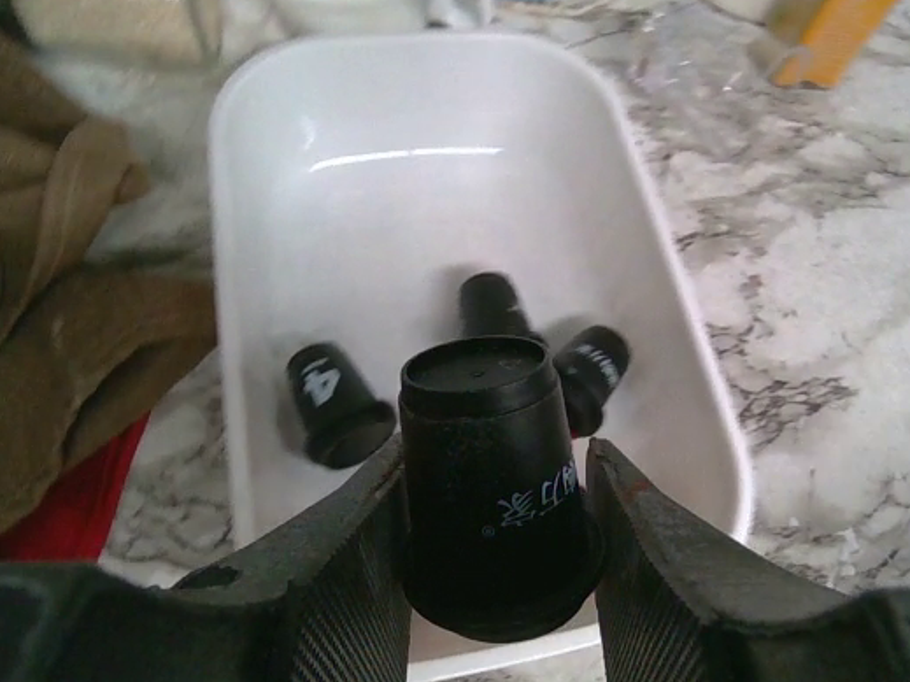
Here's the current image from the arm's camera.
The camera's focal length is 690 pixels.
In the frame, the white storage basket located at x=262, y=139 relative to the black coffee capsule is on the left.
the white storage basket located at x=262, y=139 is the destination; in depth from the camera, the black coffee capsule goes farther
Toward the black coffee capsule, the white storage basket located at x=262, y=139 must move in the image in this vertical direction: down.
